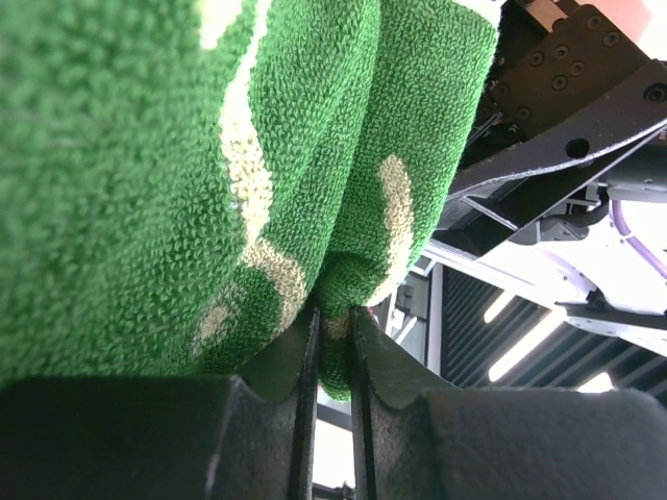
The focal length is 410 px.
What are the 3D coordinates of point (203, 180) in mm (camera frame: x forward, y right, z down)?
(74, -25, -13)

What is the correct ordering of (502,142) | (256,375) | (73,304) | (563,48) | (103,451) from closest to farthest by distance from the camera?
(103,451)
(73,304)
(256,375)
(563,48)
(502,142)

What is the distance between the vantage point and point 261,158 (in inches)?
3.25

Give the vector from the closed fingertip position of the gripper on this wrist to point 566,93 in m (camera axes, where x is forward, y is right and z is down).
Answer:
(0.027, 0.100, -0.090)

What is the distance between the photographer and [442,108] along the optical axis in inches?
4.51

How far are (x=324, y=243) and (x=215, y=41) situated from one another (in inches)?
2.45

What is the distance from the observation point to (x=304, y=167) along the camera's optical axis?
96mm

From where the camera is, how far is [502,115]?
0.191 meters

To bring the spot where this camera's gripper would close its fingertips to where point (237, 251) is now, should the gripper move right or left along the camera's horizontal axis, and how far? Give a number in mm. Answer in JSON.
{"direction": "left", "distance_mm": 21}

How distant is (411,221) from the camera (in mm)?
126

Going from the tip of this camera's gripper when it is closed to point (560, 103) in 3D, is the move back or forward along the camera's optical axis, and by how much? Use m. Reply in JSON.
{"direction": "forward", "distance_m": 0.028}

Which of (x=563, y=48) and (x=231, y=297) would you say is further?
(x=563, y=48)

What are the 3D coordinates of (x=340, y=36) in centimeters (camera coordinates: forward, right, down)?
(8.5, 0.0, -4.6)

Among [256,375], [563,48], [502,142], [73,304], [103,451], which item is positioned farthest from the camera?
[502,142]

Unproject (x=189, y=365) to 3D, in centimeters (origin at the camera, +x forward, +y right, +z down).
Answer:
(9.1, -3.4, 2.5)

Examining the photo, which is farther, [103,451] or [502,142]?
[502,142]

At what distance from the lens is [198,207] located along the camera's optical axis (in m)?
0.075

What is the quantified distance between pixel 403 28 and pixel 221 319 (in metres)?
0.088

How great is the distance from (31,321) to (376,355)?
64 mm

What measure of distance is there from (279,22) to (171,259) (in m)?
0.048

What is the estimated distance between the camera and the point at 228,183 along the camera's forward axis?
7.8 cm

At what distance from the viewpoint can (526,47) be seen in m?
0.194

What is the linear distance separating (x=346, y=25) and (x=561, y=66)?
5.37 inches

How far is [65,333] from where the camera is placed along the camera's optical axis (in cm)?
6.0

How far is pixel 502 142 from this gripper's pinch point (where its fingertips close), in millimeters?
119

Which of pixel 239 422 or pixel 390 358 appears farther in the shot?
pixel 390 358
